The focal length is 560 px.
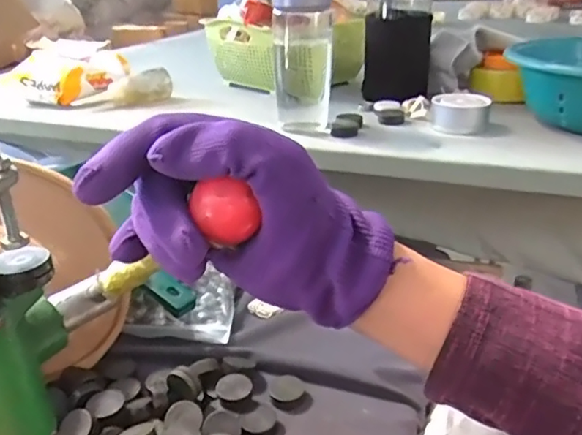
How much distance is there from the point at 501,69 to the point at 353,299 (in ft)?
2.074

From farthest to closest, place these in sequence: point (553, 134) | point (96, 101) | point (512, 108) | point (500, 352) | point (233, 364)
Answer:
point (96, 101) > point (512, 108) > point (553, 134) > point (233, 364) > point (500, 352)

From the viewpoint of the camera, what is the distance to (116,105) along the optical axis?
82.6cm

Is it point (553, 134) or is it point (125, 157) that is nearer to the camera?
point (125, 157)

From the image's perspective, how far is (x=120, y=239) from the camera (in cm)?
27.3

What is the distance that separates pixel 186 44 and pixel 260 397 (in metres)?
1.180

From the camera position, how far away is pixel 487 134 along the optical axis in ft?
2.149

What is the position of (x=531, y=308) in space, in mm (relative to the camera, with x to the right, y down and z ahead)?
(119, 45, 280)

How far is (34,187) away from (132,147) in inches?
14.45

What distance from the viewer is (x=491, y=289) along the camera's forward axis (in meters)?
0.279

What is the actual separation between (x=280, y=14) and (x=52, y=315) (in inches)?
17.31

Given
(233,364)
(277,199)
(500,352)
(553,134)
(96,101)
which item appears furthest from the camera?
(96,101)

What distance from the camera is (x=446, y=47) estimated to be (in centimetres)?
79.2

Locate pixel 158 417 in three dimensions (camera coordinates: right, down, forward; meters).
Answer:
(-0.119, 0.181, 0.504)

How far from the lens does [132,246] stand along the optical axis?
27.4 centimetres

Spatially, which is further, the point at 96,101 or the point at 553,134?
the point at 96,101

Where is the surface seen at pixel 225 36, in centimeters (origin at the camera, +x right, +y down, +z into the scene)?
(-10.6, -29.4, 90.5)

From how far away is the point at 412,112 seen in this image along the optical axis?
73.4cm

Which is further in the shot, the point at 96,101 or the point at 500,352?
the point at 96,101

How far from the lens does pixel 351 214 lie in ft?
0.878

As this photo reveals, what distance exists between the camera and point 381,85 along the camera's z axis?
845 mm

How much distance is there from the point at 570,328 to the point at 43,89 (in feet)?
2.593
